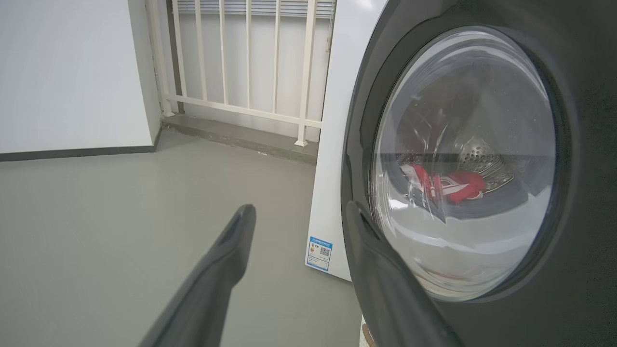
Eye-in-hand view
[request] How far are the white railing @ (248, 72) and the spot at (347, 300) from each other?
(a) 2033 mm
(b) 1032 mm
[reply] (b) 1032 mm
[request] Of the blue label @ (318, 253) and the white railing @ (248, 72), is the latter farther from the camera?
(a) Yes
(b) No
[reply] (a) Yes
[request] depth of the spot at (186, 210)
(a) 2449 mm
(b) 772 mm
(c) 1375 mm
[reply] (b) 772 mm
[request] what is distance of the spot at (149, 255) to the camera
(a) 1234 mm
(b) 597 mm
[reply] (b) 597 mm
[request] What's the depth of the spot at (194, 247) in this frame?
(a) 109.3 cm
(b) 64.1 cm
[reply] (b) 64.1 cm
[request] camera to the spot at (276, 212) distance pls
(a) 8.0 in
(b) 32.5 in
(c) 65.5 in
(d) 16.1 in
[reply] (b) 32.5 in
